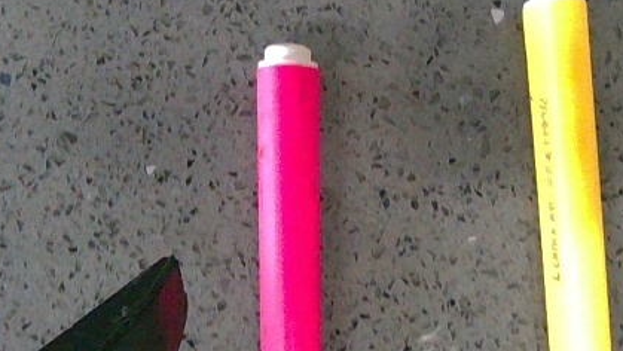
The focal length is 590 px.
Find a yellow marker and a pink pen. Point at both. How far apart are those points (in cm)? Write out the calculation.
Yellow marker: pixel (553, 12), depth ≈ 14.0 cm
Pink pen: pixel (289, 78), depth ≈ 14.2 cm
Offset across the image ≈ 6.4 cm
Depth offset = 14.2 - 14.0 = 0.2 cm
Distance = √(offset across the image² + depth offset²) = √(6.4² + 0.2²) = 6.4 cm
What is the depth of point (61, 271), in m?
0.157
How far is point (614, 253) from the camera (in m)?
0.149
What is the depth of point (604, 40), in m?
0.149
